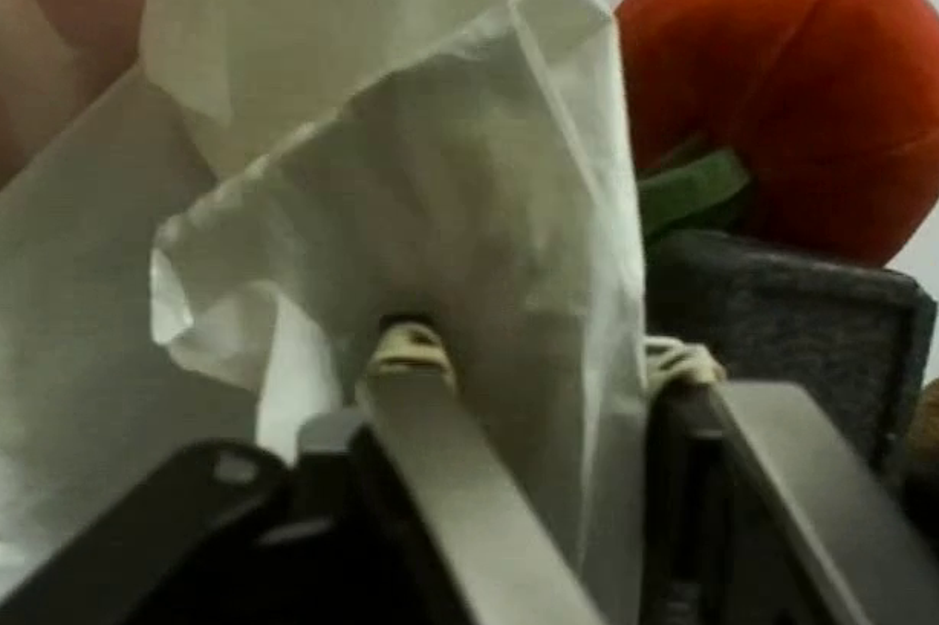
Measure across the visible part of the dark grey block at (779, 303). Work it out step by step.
True span ≈ 5.7 cm
Opposite edges: (670, 236), (919, 390)
Span in the image = √((919 - 670)² + (390 - 236)²) = 293 px
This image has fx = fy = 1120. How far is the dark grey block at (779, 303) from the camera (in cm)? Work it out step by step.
Distance = focal length × true span / span in the image = 1120 × 5.7 / 293 = 21.8 cm
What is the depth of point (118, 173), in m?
0.216
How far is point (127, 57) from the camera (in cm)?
22.7
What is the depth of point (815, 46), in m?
0.230
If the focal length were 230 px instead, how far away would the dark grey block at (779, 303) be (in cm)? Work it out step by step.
Distance = focal length × true span / span in the image = 230 × 5.7 / 293 = 4.5 cm
